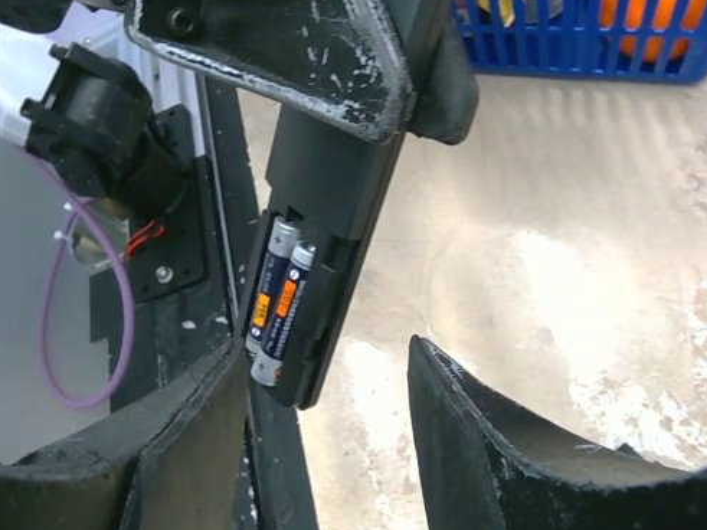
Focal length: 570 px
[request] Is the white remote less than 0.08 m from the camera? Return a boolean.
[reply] not in this picture
